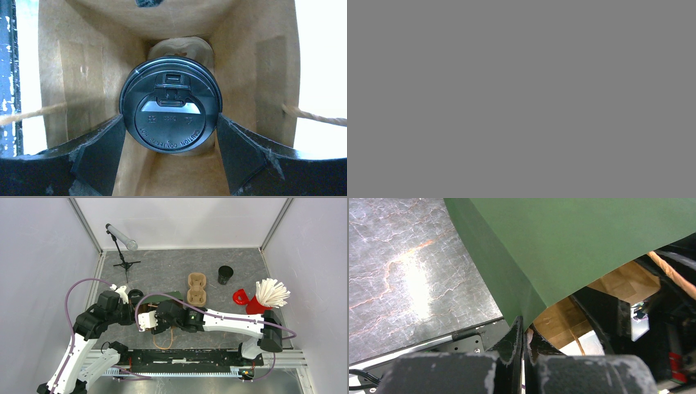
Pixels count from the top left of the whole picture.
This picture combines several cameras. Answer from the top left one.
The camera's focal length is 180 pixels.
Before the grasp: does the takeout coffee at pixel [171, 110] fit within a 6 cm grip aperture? no
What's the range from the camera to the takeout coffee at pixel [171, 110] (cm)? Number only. 12.7
